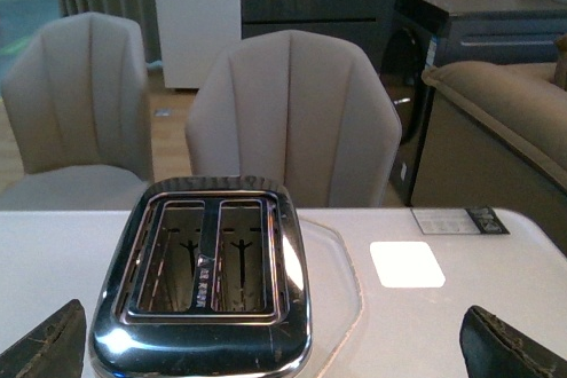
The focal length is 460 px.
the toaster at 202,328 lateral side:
left
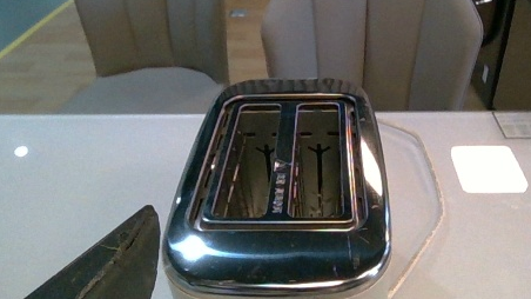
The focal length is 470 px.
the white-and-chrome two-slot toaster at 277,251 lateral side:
left
